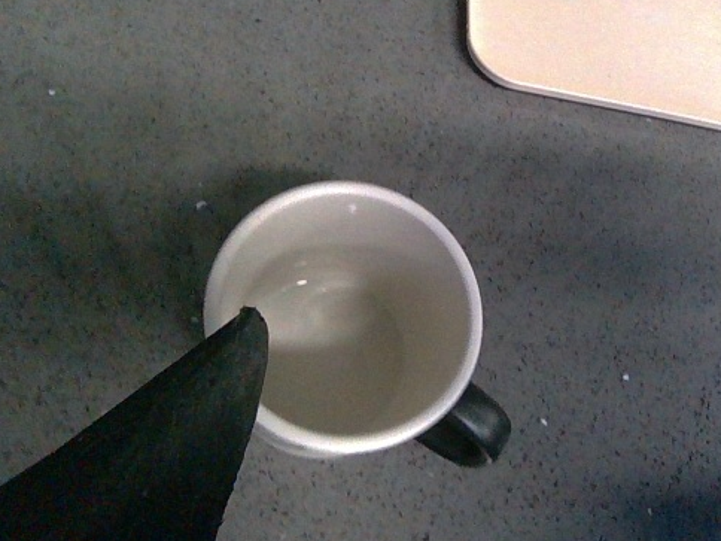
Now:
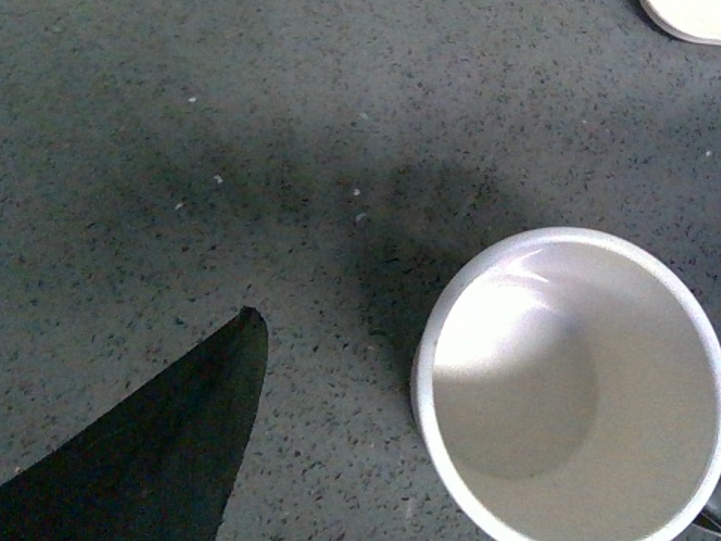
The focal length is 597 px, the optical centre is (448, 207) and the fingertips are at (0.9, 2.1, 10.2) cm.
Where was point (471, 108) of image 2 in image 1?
[315, 123]
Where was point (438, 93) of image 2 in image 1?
[287, 109]
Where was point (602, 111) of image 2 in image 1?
[431, 136]
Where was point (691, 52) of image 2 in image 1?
[512, 98]
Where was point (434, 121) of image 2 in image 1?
[280, 131]
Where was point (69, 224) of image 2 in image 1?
out of view
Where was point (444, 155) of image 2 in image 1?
[286, 159]
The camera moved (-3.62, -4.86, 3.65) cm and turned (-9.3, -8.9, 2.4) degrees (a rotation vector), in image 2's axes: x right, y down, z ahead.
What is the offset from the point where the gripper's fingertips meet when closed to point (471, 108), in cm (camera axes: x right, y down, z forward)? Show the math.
Match in image 1: (315, 123)
Lens distortion: small
With the camera's turn undone = (315, 123) rotated by (9.3, 8.9, -2.4) degrees = (402, 28)
Shift in y = 28 - 108 = -80 px
Pixels from centre = 28 - 207 = -179 px
Depth = (focal length × move down - pixels from centre × move ahead) / shift = (597 × (-4.86) - (-179) × 3.65) / (-80) = (-2901.42 - (-653.35)) / (-80) = -2248.07 / (-80) = 28.1 cm
Right of the camera = (x - centre x) × depth / focal length = (471 - 448) × 28.1 / 597 = 1.1 cm
Down from the camera = (y - centre y) × depth / focal length = (108 - 207) × 28.1 / 597 = -4.7 cm
From the fingertips = (right, down, depth) - fingertips = (1.1, -4.7, 28.1) - (0.9, 2.1, 10.2) = (0.2, -6.8, 17.9) cm
Between the fingers? no
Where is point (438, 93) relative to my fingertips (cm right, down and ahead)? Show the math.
Match in image 1: (287, 109)
Lens distortion: small
With the camera's turn undone = (287, 109) rotated by (9.3, 8.9, -2.4) degrees = (373, 15)
Shift in y = 15 - 93 = -78 px
Pixels from centre = 15 - 207 = -192 px
Depth = (focal length × move down - pixels from centre × move ahead) / shift = (597 × (-4.86) - (-192) × 3.65) / (-78) = (-2901.42 - (-700.8)) / (-78) = -2200.62 / (-78) = 28.2 cm
Right of the camera = (x - centre x) × depth / focal length = (438 - 448) × 28.2 / 597 = -0.5 cm
Down from the camera = (y - centre y) × depth / focal length = (93 - 207) × 28.2 / 597 = -5.4 cm
From the fingertips = (right, down, depth) - fingertips = (-0.5, -5.4, 28.2) - (0.9, 2.1, 10.2) = (-1.4, -7.5, 18.0) cm
Between the fingers? no
